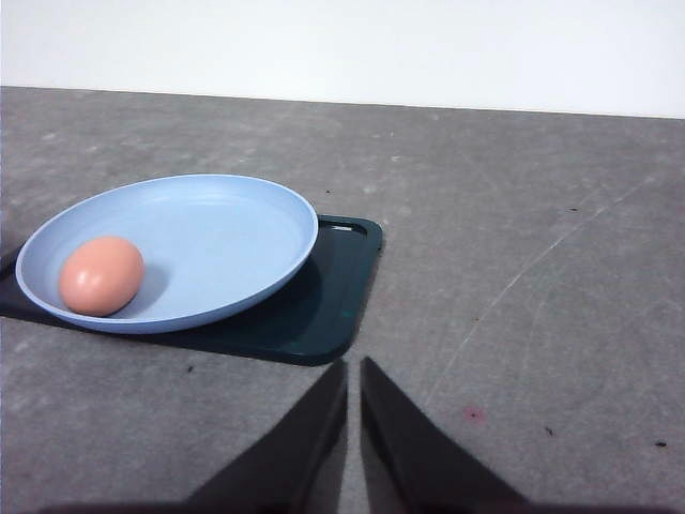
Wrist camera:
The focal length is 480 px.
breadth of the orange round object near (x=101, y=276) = 51 mm
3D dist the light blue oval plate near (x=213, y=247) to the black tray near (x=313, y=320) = 113 mm
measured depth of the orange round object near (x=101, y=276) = 287 mm
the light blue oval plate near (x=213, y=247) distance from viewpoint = 371 mm
